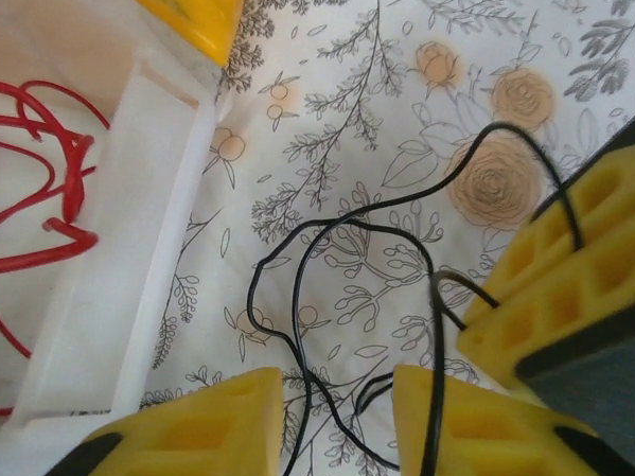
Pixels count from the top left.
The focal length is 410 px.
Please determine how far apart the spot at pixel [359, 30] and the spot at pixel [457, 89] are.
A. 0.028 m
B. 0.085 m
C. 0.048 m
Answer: C. 0.048 m
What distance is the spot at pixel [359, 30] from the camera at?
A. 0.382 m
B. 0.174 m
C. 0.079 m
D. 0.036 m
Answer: B. 0.174 m
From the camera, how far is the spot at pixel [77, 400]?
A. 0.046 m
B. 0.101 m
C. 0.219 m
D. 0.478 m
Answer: B. 0.101 m
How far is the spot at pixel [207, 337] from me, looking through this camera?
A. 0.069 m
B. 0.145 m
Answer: B. 0.145 m
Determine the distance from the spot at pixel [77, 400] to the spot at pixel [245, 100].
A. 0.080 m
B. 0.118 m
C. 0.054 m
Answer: B. 0.118 m
